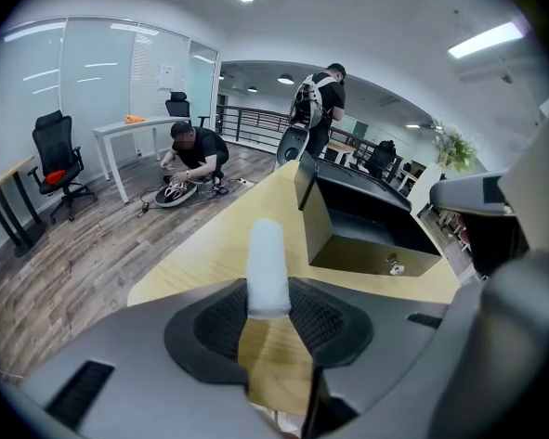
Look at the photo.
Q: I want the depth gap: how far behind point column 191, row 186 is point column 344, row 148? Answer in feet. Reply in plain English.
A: 1.4 ft behind.
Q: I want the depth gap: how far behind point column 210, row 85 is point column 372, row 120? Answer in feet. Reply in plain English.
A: 6.5 ft behind.
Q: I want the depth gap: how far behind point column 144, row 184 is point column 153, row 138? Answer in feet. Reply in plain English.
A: 0.9 ft behind.
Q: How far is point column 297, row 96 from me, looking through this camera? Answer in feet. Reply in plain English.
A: It's roughly 3.3 ft from the lens.
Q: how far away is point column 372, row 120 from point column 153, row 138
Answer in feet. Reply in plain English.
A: Estimated: 22.8 ft.
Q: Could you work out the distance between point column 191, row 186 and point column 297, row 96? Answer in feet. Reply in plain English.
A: Estimated: 4.3 ft.
